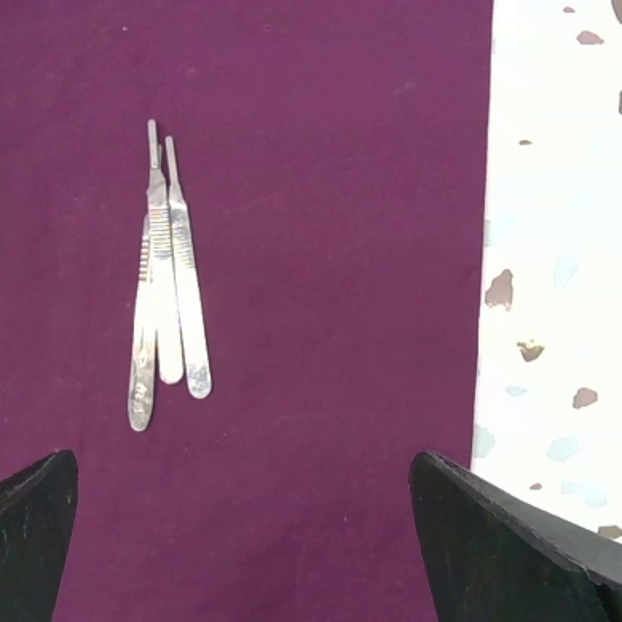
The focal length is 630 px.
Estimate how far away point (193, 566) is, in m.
0.290
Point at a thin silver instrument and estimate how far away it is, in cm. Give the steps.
Pixel: (188, 291)
Endpoints: (166, 137), (201, 397)
Size in pixels = √((201 − 166)² + (397 − 137)²) = 262 px
True size ≈ 12.3 cm
Distance from the camera = focal length × true size ÷ size in pixels = 630 × 12.3 ÷ 262 = 29.6 cm
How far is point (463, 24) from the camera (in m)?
0.275
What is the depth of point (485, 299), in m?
0.272
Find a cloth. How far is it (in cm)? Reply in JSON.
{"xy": [244, 535], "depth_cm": 28.6}
